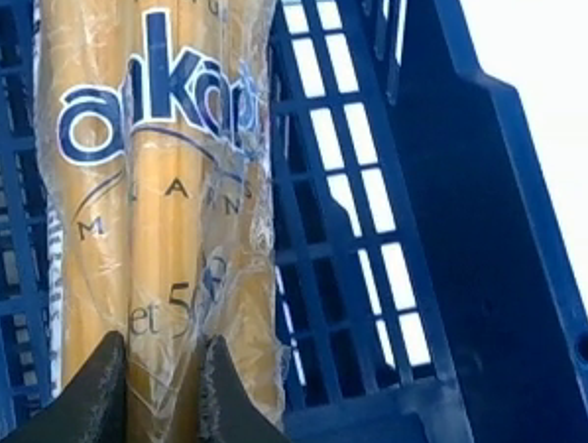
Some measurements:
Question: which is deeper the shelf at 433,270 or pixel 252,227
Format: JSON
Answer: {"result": "shelf at 433,270"}

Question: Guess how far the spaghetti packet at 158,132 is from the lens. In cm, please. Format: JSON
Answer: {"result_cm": 13.8}

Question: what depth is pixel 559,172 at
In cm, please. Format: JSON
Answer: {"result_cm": 50.5}

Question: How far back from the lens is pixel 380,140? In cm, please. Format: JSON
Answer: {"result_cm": 22.0}

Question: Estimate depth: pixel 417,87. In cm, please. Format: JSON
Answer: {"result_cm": 20.5}

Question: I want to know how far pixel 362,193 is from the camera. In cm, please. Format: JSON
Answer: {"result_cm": 21.4}

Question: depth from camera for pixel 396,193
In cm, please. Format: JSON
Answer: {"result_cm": 21.6}

